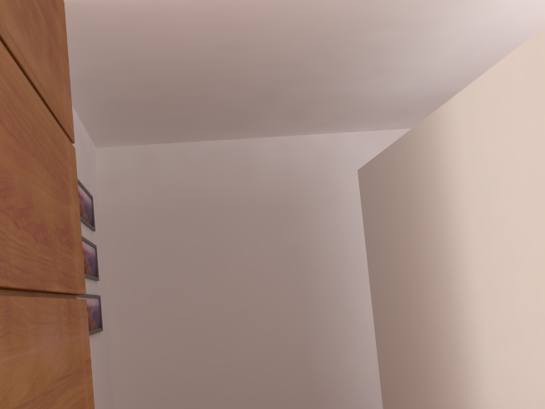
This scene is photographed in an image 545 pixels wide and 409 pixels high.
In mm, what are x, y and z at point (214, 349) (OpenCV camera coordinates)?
(-461, 1157, 5957)

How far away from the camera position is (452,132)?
3382 millimetres

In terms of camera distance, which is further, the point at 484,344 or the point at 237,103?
the point at 237,103

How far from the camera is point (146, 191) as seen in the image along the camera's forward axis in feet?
19.9

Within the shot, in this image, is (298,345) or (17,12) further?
(298,345)

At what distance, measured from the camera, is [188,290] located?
599cm

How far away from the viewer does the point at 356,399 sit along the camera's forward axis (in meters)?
6.03

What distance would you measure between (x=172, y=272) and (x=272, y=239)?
2.78ft

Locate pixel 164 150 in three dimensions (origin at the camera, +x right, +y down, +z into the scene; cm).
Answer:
(-87, -44, 612)

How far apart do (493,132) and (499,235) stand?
417 mm

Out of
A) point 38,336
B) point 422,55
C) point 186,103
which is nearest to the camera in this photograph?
point 38,336

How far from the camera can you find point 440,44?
4.17m

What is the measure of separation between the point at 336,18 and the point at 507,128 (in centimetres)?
119

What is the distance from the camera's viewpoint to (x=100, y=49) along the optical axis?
3808mm

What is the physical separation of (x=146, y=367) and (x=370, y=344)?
182 centimetres

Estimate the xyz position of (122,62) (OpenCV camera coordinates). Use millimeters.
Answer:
(-794, -754, 4038)

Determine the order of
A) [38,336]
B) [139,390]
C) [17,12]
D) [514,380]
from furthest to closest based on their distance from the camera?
[139,390] → [514,380] → [17,12] → [38,336]

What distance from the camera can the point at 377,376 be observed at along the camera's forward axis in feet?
19.9

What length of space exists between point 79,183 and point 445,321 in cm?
241

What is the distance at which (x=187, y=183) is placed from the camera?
6.10 meters

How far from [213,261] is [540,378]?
12.0ft

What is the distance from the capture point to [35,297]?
1103 mm

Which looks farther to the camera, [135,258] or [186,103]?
[135,258]
